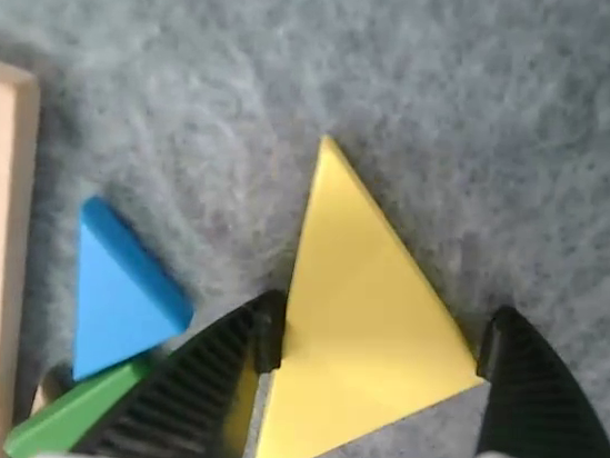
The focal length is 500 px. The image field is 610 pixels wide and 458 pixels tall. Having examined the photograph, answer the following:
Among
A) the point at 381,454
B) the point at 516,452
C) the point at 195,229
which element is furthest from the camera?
the point at 381,454

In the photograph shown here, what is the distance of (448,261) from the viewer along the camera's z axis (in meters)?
0.108

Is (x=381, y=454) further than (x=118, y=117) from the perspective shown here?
Yes

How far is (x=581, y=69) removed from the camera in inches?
3.49

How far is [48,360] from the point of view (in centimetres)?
12.9

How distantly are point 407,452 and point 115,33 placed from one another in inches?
4.84

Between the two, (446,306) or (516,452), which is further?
(446,306)

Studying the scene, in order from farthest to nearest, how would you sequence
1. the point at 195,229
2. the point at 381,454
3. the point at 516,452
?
the point at 381,454, the point at 195,229, the point at 516,452

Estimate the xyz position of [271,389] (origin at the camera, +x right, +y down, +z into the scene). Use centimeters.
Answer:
(-0.8, 4.0, 12.7)

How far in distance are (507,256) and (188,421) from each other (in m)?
0.071

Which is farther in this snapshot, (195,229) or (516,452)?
(195,229)

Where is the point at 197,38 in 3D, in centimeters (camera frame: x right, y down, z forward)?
(-1.9, -3.4, 8.9)

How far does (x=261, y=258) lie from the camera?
0.360ft

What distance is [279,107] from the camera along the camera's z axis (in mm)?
94

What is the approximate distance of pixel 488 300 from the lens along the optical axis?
0.372 ft

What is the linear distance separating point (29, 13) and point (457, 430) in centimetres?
13.4

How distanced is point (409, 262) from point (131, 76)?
0.216 ft

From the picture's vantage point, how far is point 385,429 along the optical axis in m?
0.134

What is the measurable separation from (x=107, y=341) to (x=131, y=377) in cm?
1.0

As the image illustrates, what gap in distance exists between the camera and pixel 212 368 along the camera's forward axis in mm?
96

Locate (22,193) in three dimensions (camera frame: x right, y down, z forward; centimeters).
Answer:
(-5.6, -0.7, 10.2)

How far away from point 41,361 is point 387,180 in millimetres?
98

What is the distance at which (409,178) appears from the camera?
9.9cm
